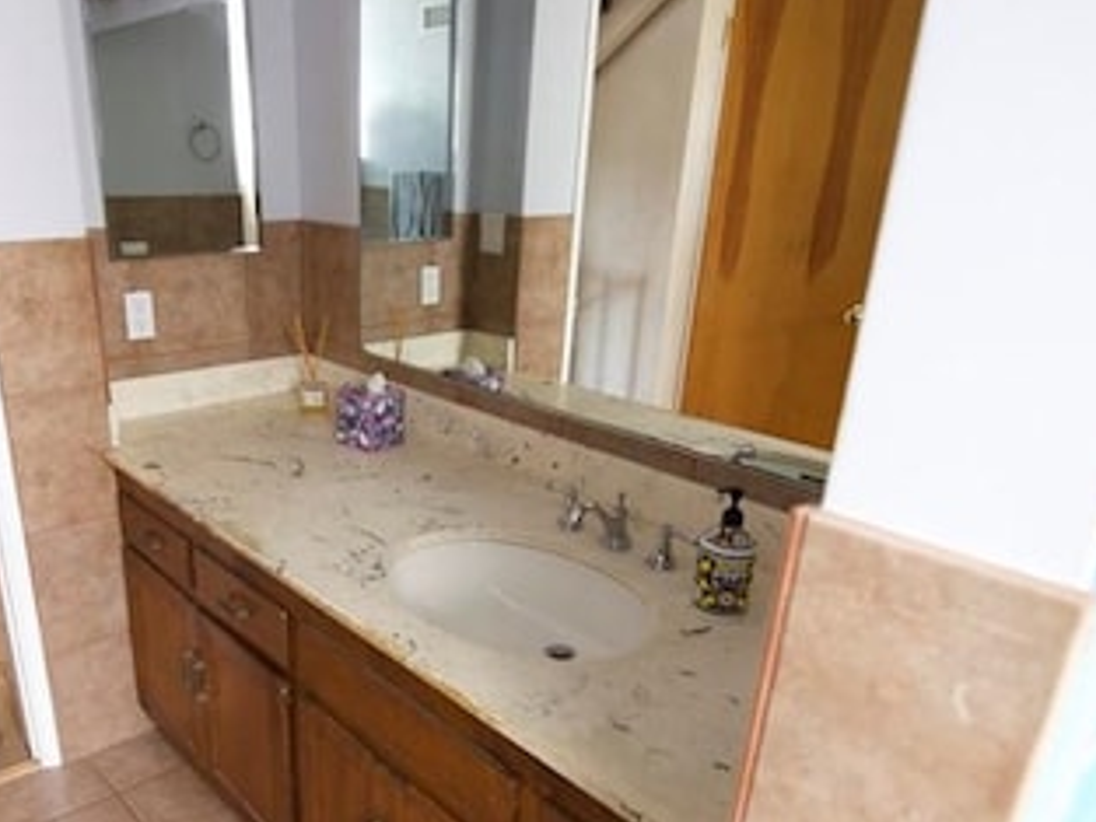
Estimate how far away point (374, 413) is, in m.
2.115
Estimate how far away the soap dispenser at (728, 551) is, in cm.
141.2
